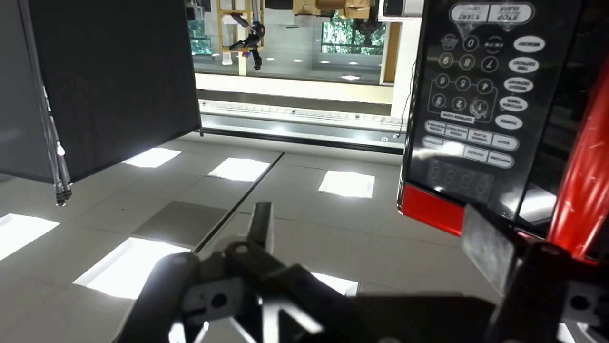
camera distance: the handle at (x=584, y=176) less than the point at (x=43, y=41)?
Yes.

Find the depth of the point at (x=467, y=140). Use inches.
10.5 inches.

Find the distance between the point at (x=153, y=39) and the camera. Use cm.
146.4 centimetres.

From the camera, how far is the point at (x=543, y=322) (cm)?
7.7 centimetres.

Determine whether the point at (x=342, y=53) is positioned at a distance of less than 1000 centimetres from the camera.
Yes.

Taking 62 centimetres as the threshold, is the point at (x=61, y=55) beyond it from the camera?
Yes.

